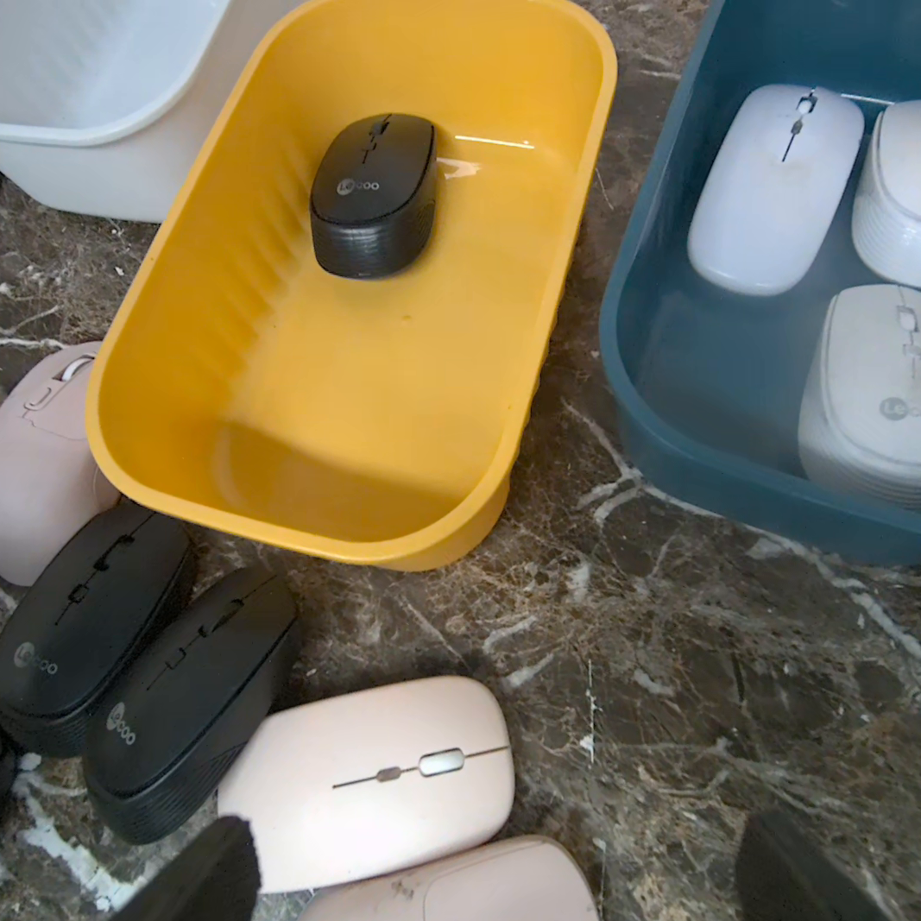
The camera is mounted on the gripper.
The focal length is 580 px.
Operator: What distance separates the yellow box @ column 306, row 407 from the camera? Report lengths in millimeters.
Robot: roughly 275 mm
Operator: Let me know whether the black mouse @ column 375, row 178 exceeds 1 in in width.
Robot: yep
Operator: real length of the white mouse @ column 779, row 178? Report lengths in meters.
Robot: roughly 0.102 m
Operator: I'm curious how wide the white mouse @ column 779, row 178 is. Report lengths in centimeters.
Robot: roughly 5.5 cm
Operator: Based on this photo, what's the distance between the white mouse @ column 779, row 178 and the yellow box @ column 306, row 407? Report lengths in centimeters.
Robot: roughly 23.2 cm
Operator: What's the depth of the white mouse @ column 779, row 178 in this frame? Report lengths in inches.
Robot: roughly 10.0 in
